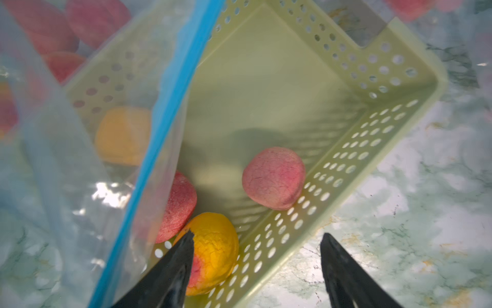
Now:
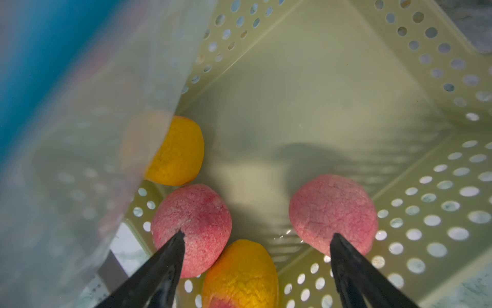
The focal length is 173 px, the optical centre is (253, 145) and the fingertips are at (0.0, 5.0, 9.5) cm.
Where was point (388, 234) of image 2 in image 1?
[315, 185]
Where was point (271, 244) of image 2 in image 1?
[234, 215]
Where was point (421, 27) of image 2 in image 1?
[326, 34]
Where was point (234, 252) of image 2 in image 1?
[197, 218]
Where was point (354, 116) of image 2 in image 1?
[292, 104]
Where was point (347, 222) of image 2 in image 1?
[277, 173]
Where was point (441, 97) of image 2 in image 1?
[352, 84]
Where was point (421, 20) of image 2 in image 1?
[324, 29]
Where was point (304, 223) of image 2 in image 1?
[248, 182]
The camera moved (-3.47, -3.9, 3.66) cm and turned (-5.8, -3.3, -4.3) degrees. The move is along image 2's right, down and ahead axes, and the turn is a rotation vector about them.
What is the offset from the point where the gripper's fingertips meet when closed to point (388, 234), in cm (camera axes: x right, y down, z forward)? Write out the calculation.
Same point in image 1: (315, 185)
Lens distortion: small
Corrected for the turn = (315, 185) rotated by (5.8, 3.3, 4.3) degrees = (323, 172)
Parallax in x = 323 − 388 = -65 px
Pixels from centre = 323 − 253 = 70 px
Depth = (focal length × move right − pixels from centre × move ahead) ÷ parallax = (173 × (-3.47) − 70 × 3.66) ÷ (-65) = (-600.31 − 256.2) ÷ (-65) = -856.51 ÷ (-65) = 13.2 cm
Right of the camera ≈ 10.3 cm
Down from the camera ≈ 6.4 cm
Offset = (right, down, depth) − fingertips = (10.3, 6.4, 13.2) − (0.0, 5.0, 9.5) = (10.3, 1.4, 3.7) cm
Between the fingers? no
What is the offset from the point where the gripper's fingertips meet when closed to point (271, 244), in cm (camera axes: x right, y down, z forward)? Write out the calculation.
Same point in image 1: (234, 215)
Lens distortion: small
Corrected for the turn = (234, 215) rotated by (5.8, 3.3, 4.3) degrees = (240, 194)
Parallax in y = 194 − 244 = -50 px
Pixels from centre = 194 − 145 = 49 px
Depth = (focal length × move down − pixels from centre × move ahead) ÷ parallax = (173 × (-3.9) − 49 × 3.66) ÷ (-50) = (-674.7 − 179.34) ÷ (-50) = -854.04 ÷ (-50) = 17.1 cm
Right of the camera ≈ 1.7 cm
Down from the camera ≈ 9.2 cm
Offset = (right, down, depth) − fingertips = (1.7, 9.2, 17.1) − (0.0, 5.0, 9.5) = (1.7, 4.2, 7.6) cm
Between the fingers? no
